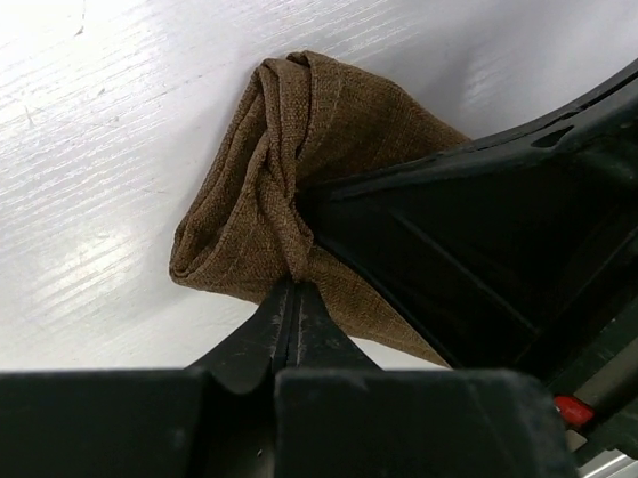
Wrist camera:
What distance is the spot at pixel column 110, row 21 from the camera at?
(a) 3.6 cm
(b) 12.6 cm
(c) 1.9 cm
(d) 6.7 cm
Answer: (b) 12.6 cm
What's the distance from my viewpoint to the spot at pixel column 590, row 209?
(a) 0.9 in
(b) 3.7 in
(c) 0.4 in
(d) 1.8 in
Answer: (b) 3.7 in
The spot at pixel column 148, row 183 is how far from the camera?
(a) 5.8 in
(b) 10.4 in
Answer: (a) 5.8 in
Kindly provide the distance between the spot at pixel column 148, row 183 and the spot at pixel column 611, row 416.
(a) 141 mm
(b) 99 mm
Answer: (a) 141 mm
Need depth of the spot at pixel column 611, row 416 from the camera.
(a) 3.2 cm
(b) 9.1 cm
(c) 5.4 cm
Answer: (b) 9.1 cm
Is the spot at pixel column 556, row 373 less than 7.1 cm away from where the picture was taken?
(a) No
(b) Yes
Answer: (a) No
